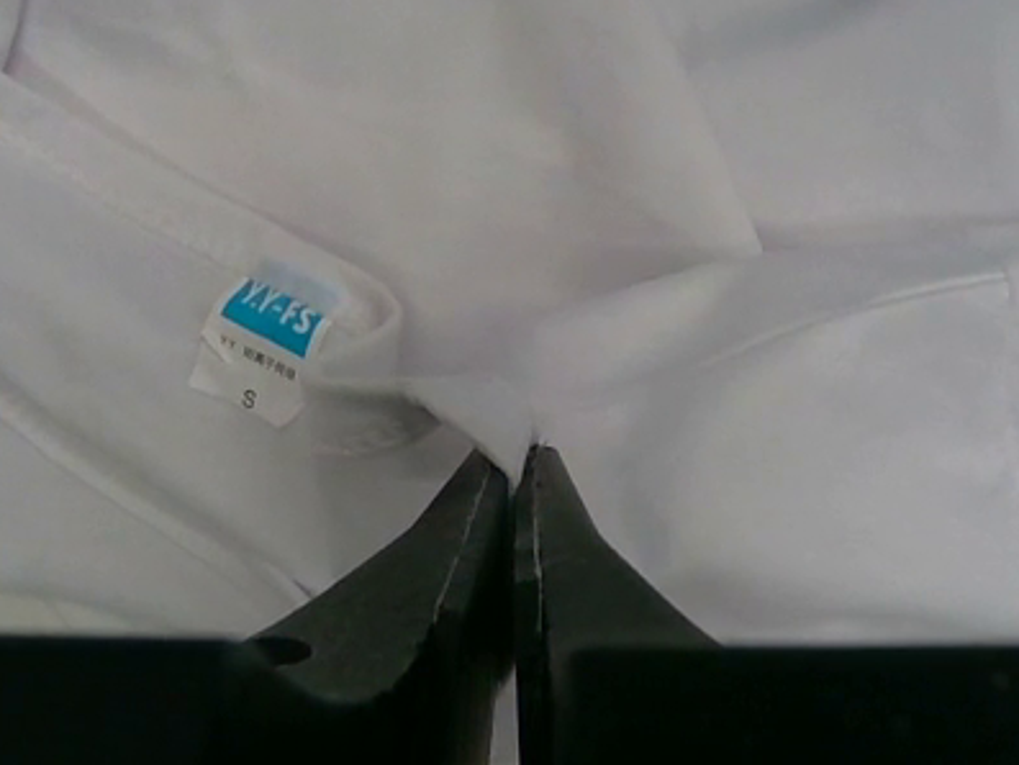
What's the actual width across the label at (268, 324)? 2.2cm
